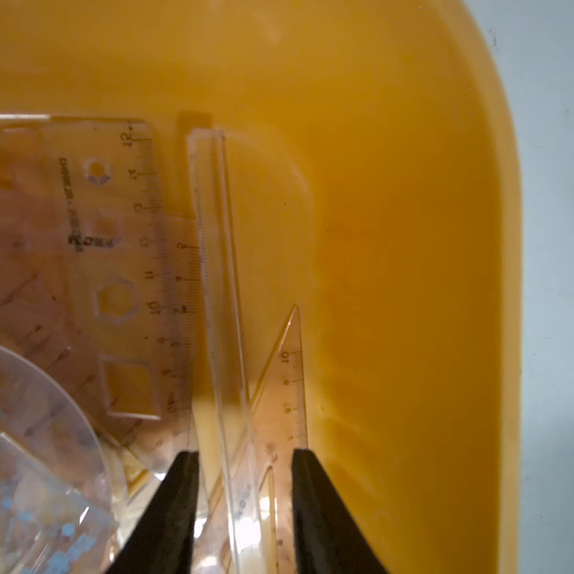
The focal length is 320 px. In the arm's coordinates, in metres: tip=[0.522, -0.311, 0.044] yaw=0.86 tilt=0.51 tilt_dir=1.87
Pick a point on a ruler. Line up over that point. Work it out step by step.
Ruler: pixel (34, 218)
Going straight down, the gripper lands at: (231, 429)
Gap right in the image ≈ -0.060 m
Gap up in the image ≈ 0.068 m
Image right, in the arm's axes = (cos(yaw), sin(yaw)) = (cos(0.86), sin(0.86)) = (0.652, 0.758)
Image up, in the arm's axes = (-sin(yaw), cos(yaw)) = (-0.758, 0.652)
Move = gap right × image right + gap up × image up = -0.060 × (0.652, 0.758) + 0.068 × (-0.758, 0.652) = (-0.091, -0.001) m
Target = tip + move = (0.522, -0.311) + (-0.091, -0.001) = (0.431, -0.312) m
Distance to move = √((-0.091)² + (-0.001)²) = 0.091 m
Lined up before moving (within 0.02 m)? 0.091 ≥ 0.02, so no
